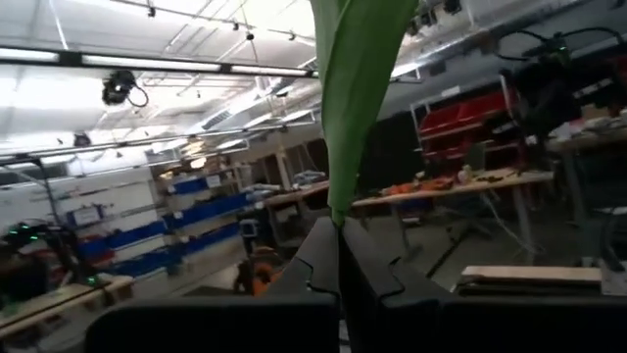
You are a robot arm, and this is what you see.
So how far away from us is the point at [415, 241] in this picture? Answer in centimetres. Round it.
416cm
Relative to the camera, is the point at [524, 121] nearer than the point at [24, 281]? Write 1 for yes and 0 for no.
1
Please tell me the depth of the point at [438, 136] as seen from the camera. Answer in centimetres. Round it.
461cm
